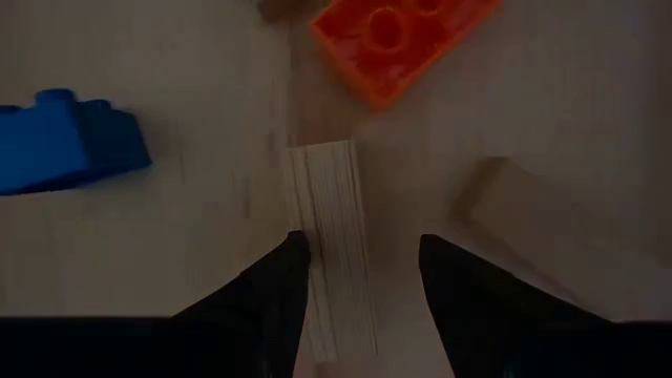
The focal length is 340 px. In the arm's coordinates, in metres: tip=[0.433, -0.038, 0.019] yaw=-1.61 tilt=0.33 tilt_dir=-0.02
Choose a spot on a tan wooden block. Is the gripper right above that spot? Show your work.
Tan wooden block: pixel (331, 227)
Spot straight below the gripper: (369, 249)
Error right in the picture ~ -0.012 m
Error up in the picture ~ 0.008 m
Picture right, in the arm's axes = (cos(yaw), sin(yaw)) = (cos(-1.61), sin(-1.61)) = (-0.039, -0.999)
Picture up, in the arm's axes = (-sin(yaw), cos(yaw)) = (0.999, -0.039)
Move = error right * picture right + error up * picture up = -0.012 * (-0.039, -0.999) + 0.008 * (0.999, -0.039) = (0.008, 0.012) m
Target = tip + move = (0.433, -0.038) + (0.008, 0.012) = (0.441, -0.026) m
Length of the move = sqrt(0.008**2 + 0.012**2) = 0.014 m
Lined up (within 0.02 m)? 0.014 < 0.02, so yes
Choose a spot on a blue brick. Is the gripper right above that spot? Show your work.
Blue brick: pixel (63, 142)
Spot straight below the gripper: (369, 249)
Error right in the picture ~ -0.083 m
Error up in the picture ~ 0.033 m
Picture right, in the arm's axes = (cos(yaw), sin(yaw)) = (cos(-1.61), sin(-1.61)) = (-0.039, -0.999)
Picture up, in the arm's axes = (-sin(yaw), cos(yaw)) = (0.999, -0.039)
Move = error right * picture right + error up * picture up = -0.083 * (-0.039, -0.999) + 0.033 * (0.999, -0.039) = (0.036, 0.082) m
Target = tip + move = (0.433, -0.038) + (0.036, 0.082) = (0.469, 0.044) m
Length of the move = sqrt(0.036**2 + 0.082**2) = 0.090 m
Lined up (within 0.02 m)? 0.090 >= 0.02, so no
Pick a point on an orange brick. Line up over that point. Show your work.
Orange brick: pixel (404, 38)
Spot straight below the gripper: (369, 249)
Error right in the picture ~ 0.010 m
Error up in the picture ~ 0.063 m
Picture right, in the arm's axes = (cos(yaw), sin(yaw)) = (cos(-1.61), sin(-1.61)) = (-0.039, -0.999)
Picture up, in the arm's axes = (-sin(yaw), cos(yaw)) = (0.999, -0.039)
Move = error right * picture right + error up * picture up = 0.010 * (-0.039, -0.999) + 0.063 * (0.999, -0.039) = (0.063, -0.012) m
Target = tip + move = (0.433, -0.038) + (0.063, -0.012) = (0.496, -0.050) m
Length of the move = sqrt(0.063**2 + (-0.012)**2) = 0.064 m
Lined up before the move (within 0.02 m)? 0.064 >= 0.02, so no
